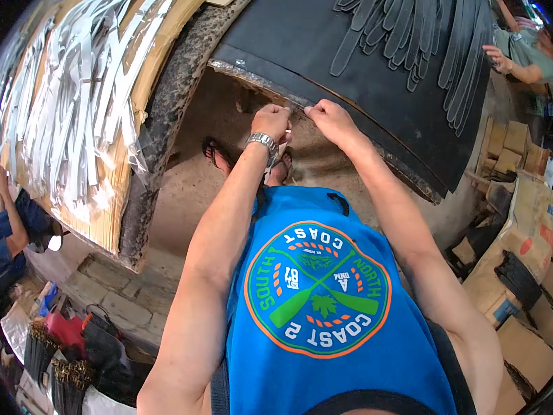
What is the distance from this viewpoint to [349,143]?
0.337 metres

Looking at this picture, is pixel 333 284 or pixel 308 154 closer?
pixel 333 284

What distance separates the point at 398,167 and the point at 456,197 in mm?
1669

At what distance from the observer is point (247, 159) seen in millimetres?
334

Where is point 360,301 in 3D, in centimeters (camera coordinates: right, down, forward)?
(9.9, 11.0, 21.8)

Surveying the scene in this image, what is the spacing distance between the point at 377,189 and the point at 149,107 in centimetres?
49.1

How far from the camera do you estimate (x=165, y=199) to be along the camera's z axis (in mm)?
1237

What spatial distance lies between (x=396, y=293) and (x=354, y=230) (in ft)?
0.452

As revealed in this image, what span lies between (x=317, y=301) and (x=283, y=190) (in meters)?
0.351

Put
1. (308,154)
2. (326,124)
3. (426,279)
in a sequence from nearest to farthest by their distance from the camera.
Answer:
1. (426,279)
2. (326,124)
3. (308,154)

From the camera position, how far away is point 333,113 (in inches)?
13.66

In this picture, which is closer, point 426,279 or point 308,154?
point 426,279

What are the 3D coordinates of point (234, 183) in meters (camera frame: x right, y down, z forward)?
(-0.066, -0.038, 0.325)

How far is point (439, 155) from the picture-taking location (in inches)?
18.36

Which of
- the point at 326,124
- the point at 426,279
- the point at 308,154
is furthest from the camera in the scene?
the point at 308,154

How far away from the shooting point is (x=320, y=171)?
1.243 m

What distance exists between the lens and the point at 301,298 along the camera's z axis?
0.222 metres

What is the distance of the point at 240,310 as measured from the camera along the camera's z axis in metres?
0.205

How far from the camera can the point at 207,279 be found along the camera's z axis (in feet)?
0.893

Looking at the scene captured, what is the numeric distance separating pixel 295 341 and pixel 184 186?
4.040 feet

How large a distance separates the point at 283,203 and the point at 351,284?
0.259 meters

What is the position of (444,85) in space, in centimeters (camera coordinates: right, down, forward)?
(46.5, -35.4, 38.2)
